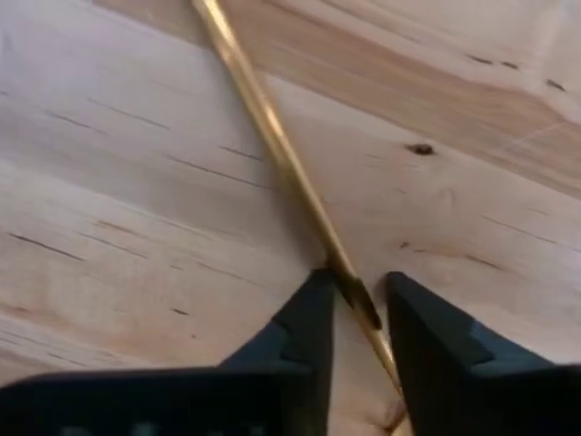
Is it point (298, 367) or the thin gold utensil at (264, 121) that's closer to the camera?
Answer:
Point (298, 367) sits closer.
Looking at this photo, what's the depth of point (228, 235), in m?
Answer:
Approximately 0.094 m.
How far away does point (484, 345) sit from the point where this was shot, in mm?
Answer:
Maybe 62 mm.
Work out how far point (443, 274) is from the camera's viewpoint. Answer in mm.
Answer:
Close to 94 mm.
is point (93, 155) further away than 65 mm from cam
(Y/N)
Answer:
Y.
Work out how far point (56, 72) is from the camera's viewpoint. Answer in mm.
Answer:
Close to 85 mm.
